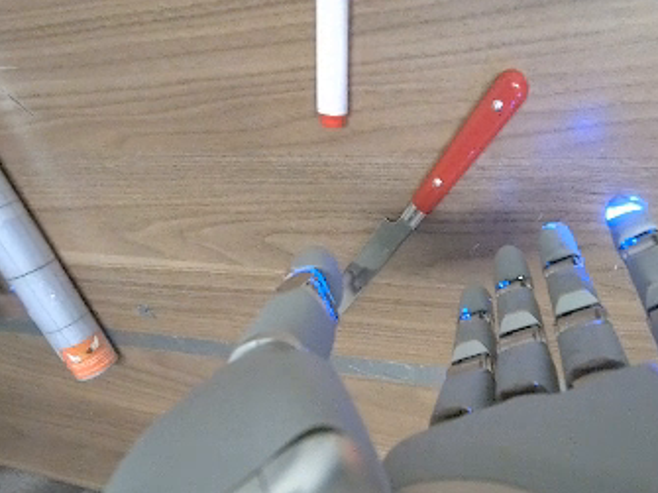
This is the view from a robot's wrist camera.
direct distance the point at (613, 181)–the point at (14, 134) (centimeters)	42.3
the knife seen at (444, 169) range from camera (centimeters)	24.1
the point at (242, 32) distance to camera (centimeters)	27.2
closest to lens, the point at (613, 181) or the point at (14, 134)	point at (613, 181)
the point at (260, 175) camera range (centimeters)	30.7
far object the point at (433, 248) vs the point at (344, 372)	point at (344, 372)
camera-to-point at (254, 30) distance (centimeters)	26.8
